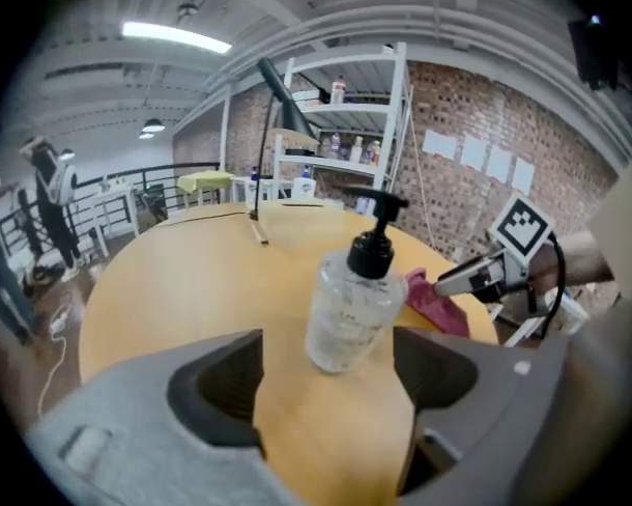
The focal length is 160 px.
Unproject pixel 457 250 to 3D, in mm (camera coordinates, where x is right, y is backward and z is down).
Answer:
(1334, -1159, -26)

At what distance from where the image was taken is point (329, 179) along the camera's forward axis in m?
1.680

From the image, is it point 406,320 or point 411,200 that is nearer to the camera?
point 406,320

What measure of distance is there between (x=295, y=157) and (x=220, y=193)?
2429mm

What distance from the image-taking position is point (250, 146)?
7.087ft

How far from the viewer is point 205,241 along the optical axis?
12.44 inches

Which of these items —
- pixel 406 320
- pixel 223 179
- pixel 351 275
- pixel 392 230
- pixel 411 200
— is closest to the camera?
pixel 351 275

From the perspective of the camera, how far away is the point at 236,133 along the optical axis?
2.227 metres

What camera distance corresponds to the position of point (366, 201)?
1126 millimetres

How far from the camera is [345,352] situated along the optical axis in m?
0.107

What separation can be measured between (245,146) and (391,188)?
2.415 m

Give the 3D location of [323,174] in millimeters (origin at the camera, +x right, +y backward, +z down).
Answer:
(85, -1696, -908)

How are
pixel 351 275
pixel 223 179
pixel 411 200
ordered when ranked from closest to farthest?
pixel 351 275, pixel 411 200, pixel 223 179

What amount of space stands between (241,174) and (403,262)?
2.939 meters

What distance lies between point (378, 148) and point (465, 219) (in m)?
1.009

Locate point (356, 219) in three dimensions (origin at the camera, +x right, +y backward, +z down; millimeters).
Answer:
(185, -684, -153)

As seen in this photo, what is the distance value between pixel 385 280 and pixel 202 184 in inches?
90.32

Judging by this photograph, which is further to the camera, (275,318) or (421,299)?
(421,299)

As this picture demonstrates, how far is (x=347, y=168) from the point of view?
3.171 feet

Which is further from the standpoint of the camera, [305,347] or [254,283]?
[254,283]

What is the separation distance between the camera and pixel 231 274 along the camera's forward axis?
9.29 inches

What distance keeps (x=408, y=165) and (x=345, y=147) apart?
65.3 centimetres

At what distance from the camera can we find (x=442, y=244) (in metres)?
1.234
